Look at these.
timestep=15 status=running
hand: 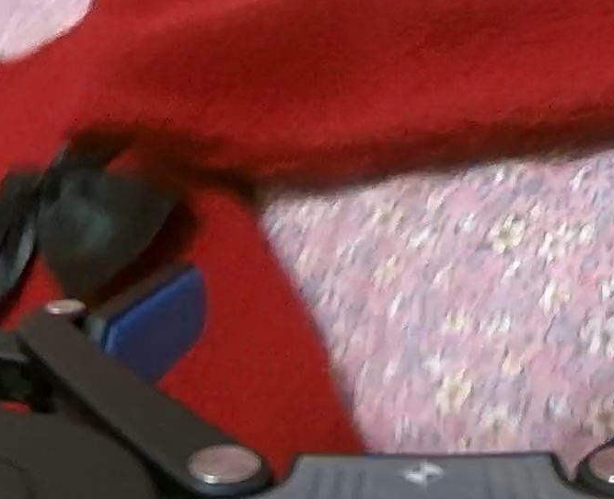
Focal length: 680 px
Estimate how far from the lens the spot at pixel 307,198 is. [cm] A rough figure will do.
26 cm, roughly.

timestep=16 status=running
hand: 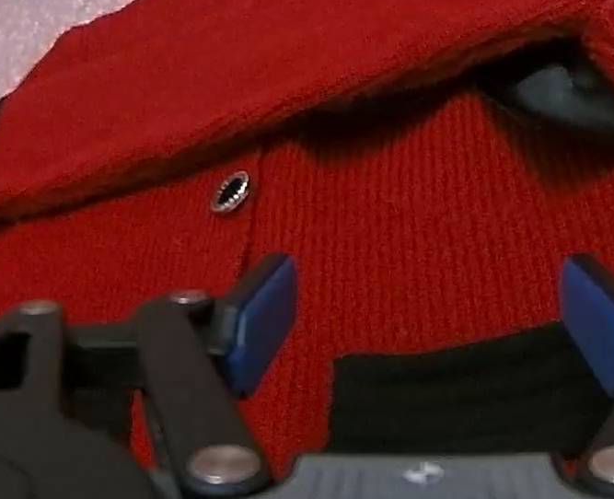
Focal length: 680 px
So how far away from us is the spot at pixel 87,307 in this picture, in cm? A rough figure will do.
Depth: 30 cm.

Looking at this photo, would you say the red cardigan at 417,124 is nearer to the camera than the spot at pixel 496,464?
nope

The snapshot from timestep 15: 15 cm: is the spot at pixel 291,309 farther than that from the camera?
yep

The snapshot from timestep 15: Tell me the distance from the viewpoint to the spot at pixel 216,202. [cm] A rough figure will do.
Roughly 26 cm from the viewpoint.

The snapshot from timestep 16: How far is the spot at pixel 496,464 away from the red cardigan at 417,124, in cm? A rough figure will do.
I get 22 cm.

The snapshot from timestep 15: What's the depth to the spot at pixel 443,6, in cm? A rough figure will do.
The depth is 24 cm.

